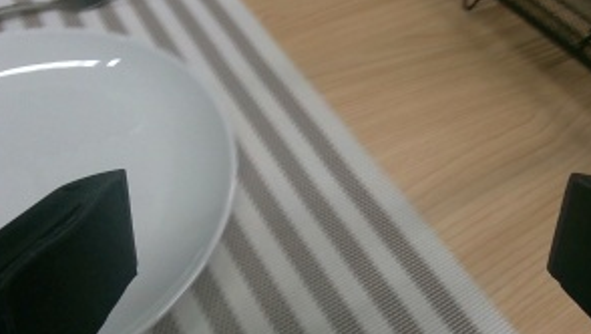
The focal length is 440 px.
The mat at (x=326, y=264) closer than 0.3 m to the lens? yes
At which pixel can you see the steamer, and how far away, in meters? no steamer visible
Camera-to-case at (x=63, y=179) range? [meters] no case in view
